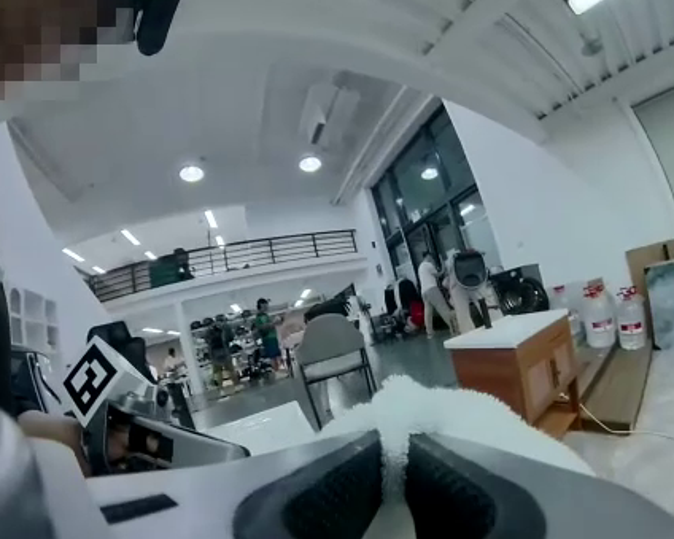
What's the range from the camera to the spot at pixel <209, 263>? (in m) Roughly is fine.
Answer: 6.59 meters
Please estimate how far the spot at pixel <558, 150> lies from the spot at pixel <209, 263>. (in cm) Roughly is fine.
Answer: 776 centimeters
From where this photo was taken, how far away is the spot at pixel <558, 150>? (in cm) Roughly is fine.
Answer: 214 centimeters
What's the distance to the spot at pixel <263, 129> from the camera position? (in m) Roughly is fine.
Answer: 5.54 meters
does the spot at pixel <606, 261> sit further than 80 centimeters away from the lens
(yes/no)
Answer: yes
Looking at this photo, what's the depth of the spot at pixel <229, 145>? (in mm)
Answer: 5730 millimeters
